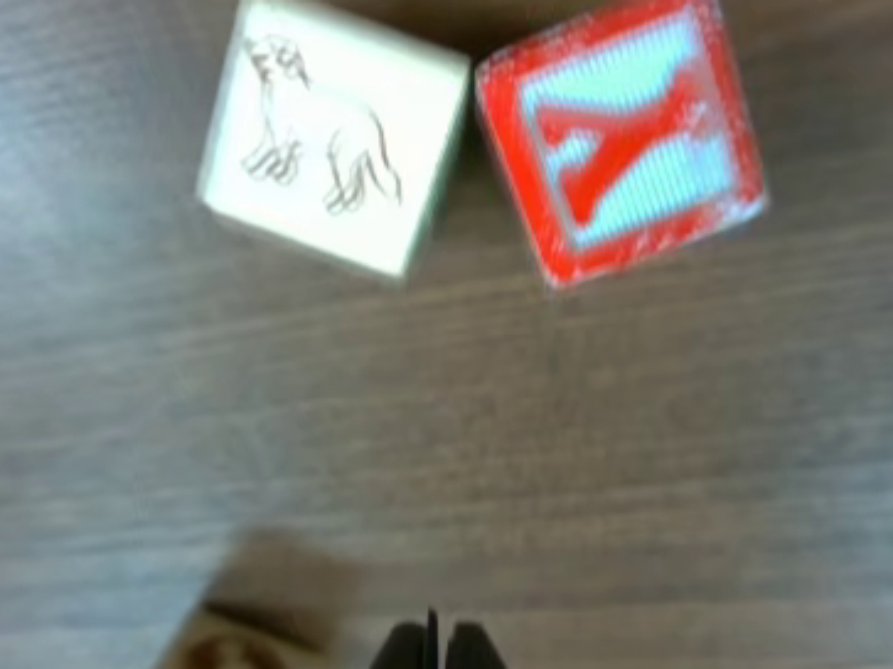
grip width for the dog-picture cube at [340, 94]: 3.1 centimeters.
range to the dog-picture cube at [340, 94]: 10.3 centimeters.
